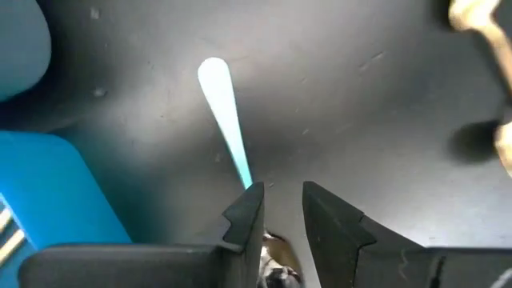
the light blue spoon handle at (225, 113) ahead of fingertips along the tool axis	6.5 cm
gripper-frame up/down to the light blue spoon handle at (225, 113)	up 1.9 cm
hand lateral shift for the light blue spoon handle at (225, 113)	left 3.1 cm
